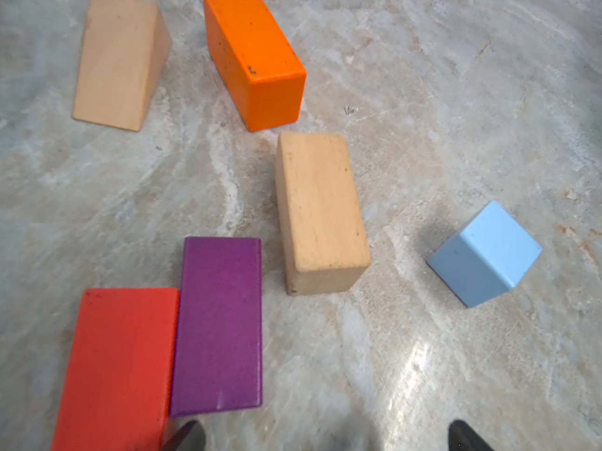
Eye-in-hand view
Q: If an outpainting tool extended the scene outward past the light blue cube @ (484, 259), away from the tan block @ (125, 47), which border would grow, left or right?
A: right
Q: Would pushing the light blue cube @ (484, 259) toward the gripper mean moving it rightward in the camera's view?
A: no
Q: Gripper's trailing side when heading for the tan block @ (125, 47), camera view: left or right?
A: right
